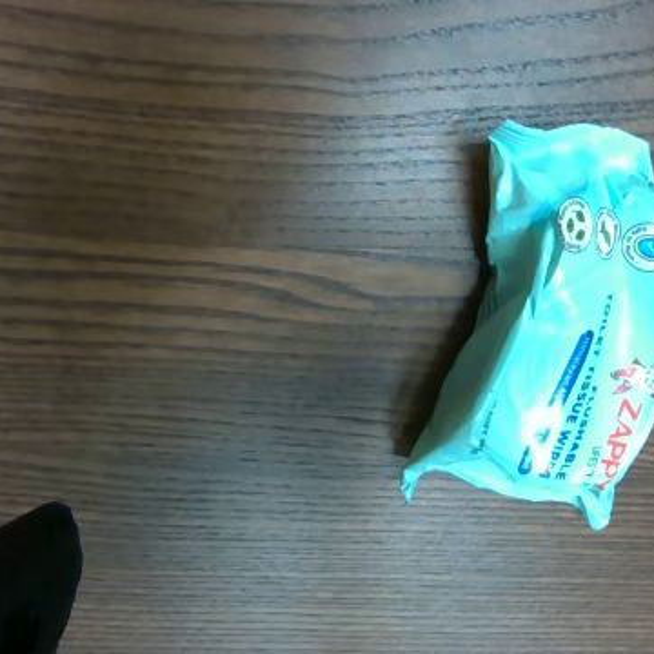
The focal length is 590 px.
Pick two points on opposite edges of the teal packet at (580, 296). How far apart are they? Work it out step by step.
Real size ≈ 11.3 cm
Opposite edges: (529, 498), (623, 134)
Apparent size = √((623 − 529)² + (498 − 134)²) = 376 px
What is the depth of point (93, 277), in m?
0.182
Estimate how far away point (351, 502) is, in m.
0.215
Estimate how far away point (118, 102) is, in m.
0.168
